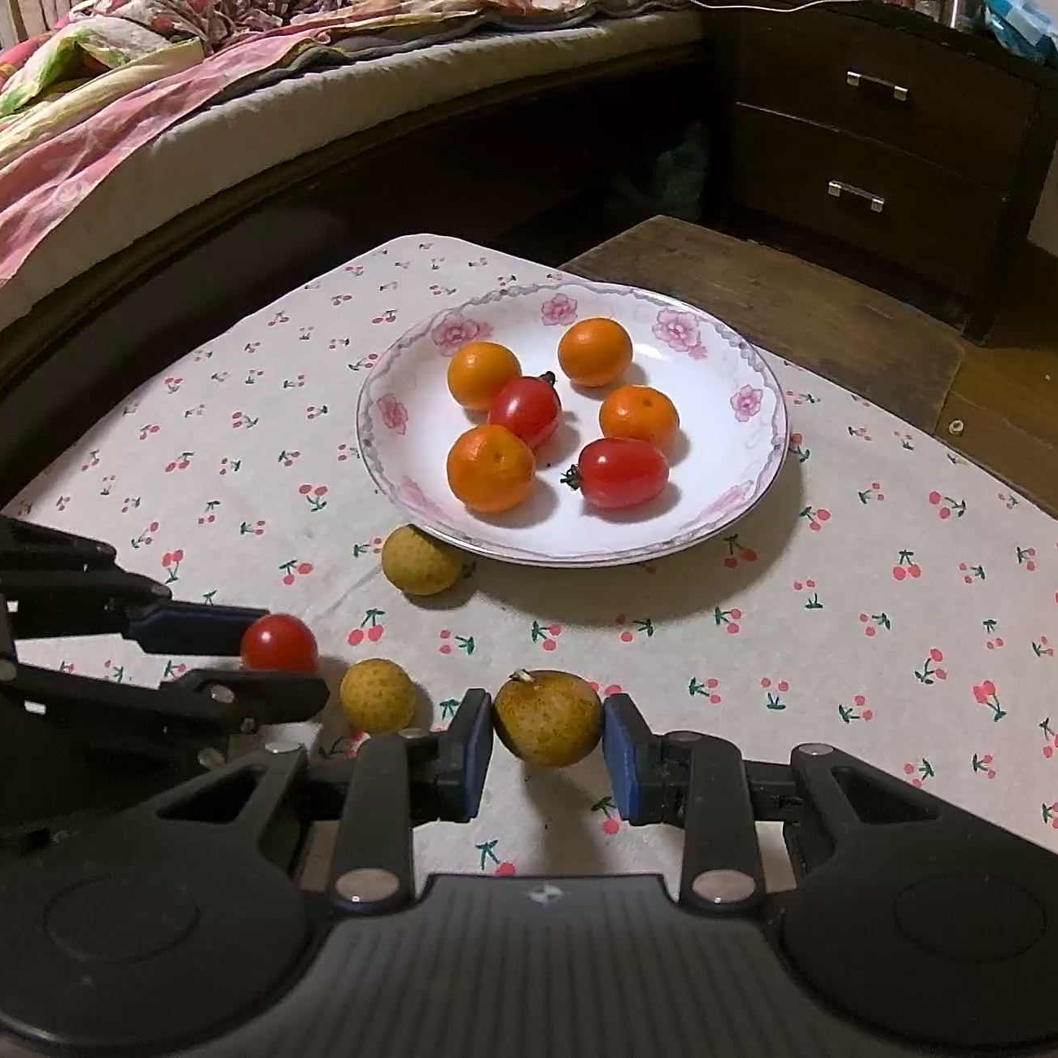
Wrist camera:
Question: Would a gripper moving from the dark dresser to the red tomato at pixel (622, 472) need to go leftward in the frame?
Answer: yes

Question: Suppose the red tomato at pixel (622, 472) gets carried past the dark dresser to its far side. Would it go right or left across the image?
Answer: right

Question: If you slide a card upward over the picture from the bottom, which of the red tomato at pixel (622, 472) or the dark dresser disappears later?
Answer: the dark dresser

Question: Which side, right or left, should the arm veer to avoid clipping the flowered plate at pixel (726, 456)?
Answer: left

